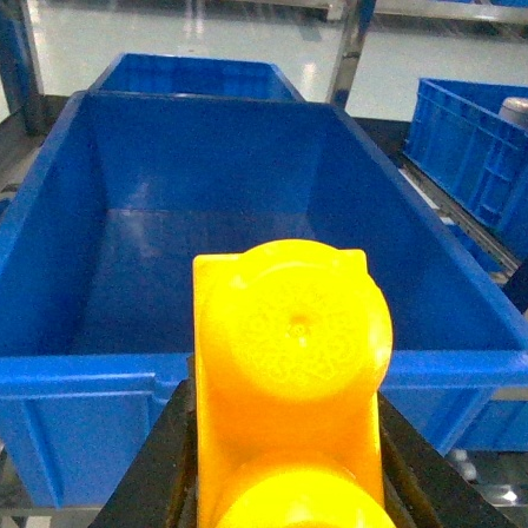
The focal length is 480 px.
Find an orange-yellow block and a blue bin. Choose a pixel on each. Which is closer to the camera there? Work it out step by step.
Orange-yellow block: pixel (294, 324), depth: about 6.5 cm
Blue bin: pixel (131, 73), depth: about 98.2 cm
Depths: 6.5 < 98.2
Answer: orange-yellow block
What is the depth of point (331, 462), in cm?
7.1
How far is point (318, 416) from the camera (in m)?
0.07
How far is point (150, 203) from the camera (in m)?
0.71
